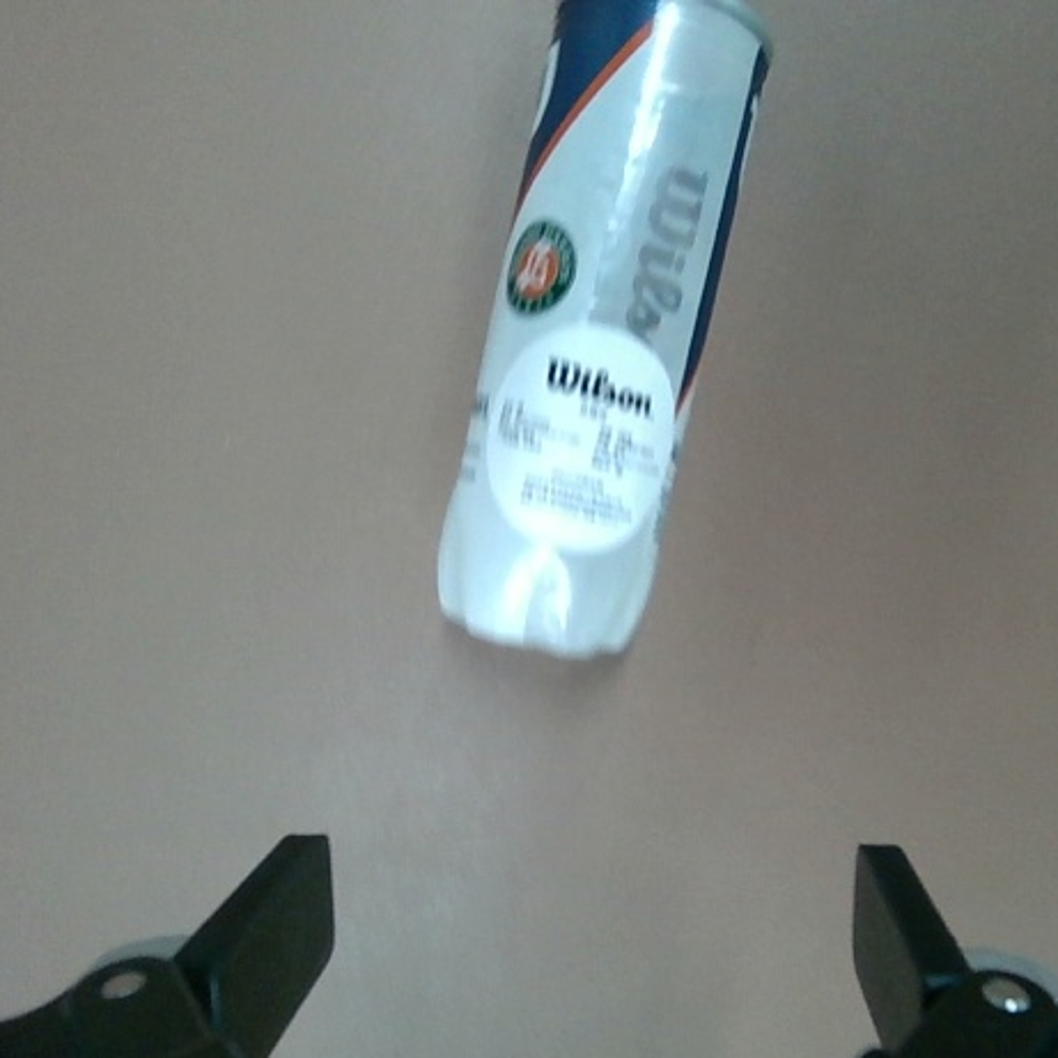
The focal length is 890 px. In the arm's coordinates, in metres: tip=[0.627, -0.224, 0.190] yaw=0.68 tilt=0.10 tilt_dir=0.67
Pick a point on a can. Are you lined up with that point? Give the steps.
Can: at (650, 90)
Spot straight below the gripper: (575, 672)
Gap right in the picture ≈ 0.026 m
Gap up in the picture ≈ 0.195 m
Picture right, in the arm's axes = (cos(yaw), sin(yaw)) = (cos(0.68), sin(0.68)) = (0.778, 0.629)
Picture up, in the arm's axes = (-sin(yaw), cos(yaw)) = (-0.629, 0.778)
Move = gap right × picture right + gap up × picture up = 0.026 × (0.778, 0.629) + 0.195 × (-0.629, 0.778) = (-0.102, 0.168) m
Target = tip + move = (0.627, -0.224) + (-0.102, 0.168) = (0.525, -0.056) m
Length of the move = √((-0.102)² + 0.168²) = 0.197 m
Lined up (within 0.02 m)? 0.197 ≥ 0.02, so no
